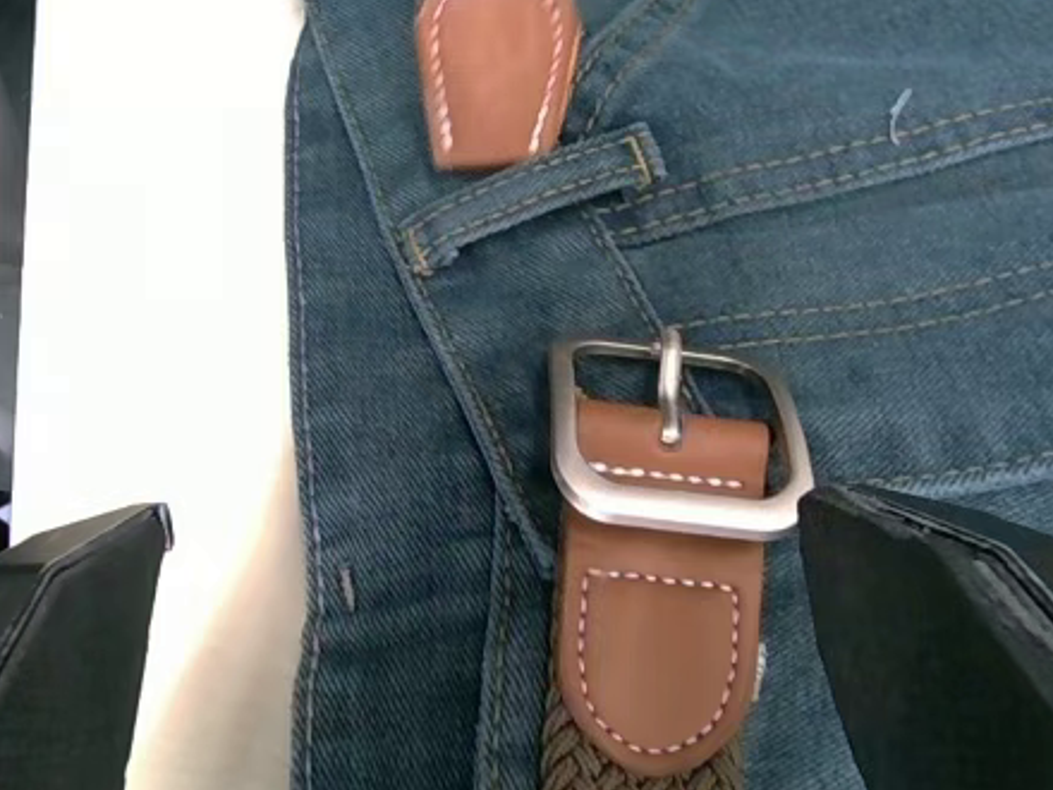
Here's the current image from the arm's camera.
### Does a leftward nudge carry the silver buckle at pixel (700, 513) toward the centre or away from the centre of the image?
toward the centre

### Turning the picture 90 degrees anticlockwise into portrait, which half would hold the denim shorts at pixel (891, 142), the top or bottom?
top

